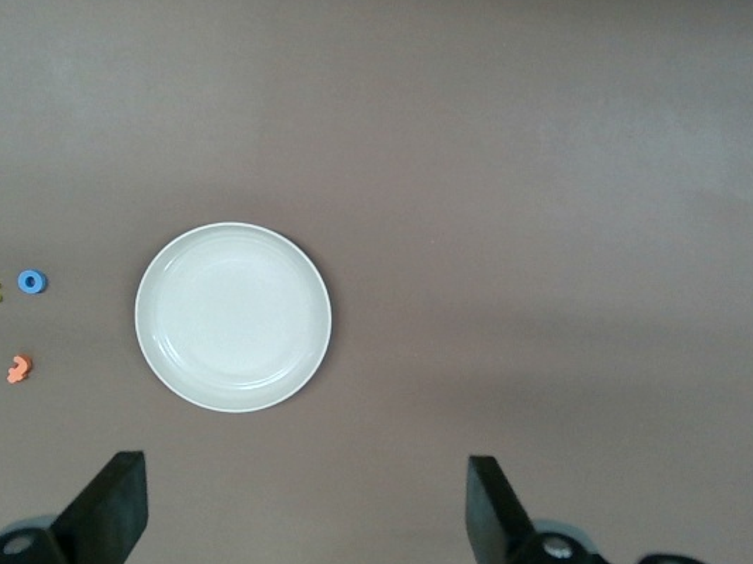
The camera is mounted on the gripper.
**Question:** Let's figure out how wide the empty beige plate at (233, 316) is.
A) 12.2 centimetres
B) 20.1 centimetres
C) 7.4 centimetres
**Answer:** B

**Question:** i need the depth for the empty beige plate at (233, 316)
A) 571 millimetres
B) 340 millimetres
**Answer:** A

